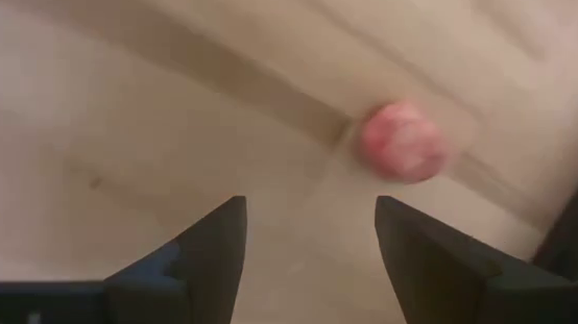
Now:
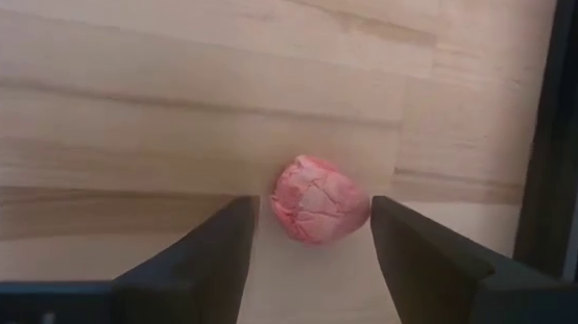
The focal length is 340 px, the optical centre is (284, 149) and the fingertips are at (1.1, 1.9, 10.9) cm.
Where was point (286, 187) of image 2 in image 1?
[385, 118]
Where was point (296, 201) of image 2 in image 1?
[390, 132]
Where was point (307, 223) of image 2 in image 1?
[393, 153]
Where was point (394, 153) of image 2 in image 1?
[471, 137]
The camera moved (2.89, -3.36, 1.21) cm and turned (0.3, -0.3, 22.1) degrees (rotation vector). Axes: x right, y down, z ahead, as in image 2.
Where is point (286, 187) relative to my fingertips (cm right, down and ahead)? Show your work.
Match in image 1: (385, 118)
Lens distortion: small
With the camera's turn undone = (385, 118) rotated by (-0.3, 0.3, -22.1) degrees = (368, 84)
Shift in y = 84 - 187 = -103 px
Pixels from centre = 84 - 149 = -65 px
Depth = (focal length * move down - pixels from centre * move ahead) / shift = (340 * (-3.36) - (-65) * 1.21) / (-103) = (-1142.4 - (-78.65)) / (-103) = -1063.75 / (-103) = 10.3 cm
Right of the camera = (x - centre x) * depth / focal length = (286 - 284) * 10.3 / 340 = 0.1 cm
Down from the camera = (y - centre y) * depth / focal length = (187 - 149) * 10.3 / 340 = 1.2 cm
Offset = (right, down, depth) - fingertips = (0.1, 1.2, 10.3) - (1.1, 1.9, 10.9) = (-1.0, -0.7, -0.6) cm
Would closing now pinch that exact spot? yes
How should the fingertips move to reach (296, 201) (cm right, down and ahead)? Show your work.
Match in image 1: (390, 132)
Lens distortion: small
With the camera's turn undone = (390, 132) rotated by (-0.3, 0.3, -22.1) degrees = (378, 95)
Shift in y = 95 - 201 = -106 px
Pixels from centre = 95 - 149 = -54 px
Depth = (focal length * move down - pixels from centre * move ahead) / shift = (340 * (-3.36) - (-54) * 1.21) / (-106) = (-1142.4 - (-65.34)) / (-106) = -1077.06 / (-106) = 10.2 cm
Right of the camera = (x - centre x) * depth / focal length = (296 - 284) * 10.2 / 340 = 0.4 cm
Down from the camera = (y - centre y) * depth / focal length = (201 - 149) * 10.2 / 340 = 1.6 cm
Offset = (right, down, depth) - fingertips = (0.4, 1.6, 10.2) - (1.1, 1.9, 10.9) = (-0.7, -0.3, -0.7) cm
Would closing now pinch that exact spot? yes
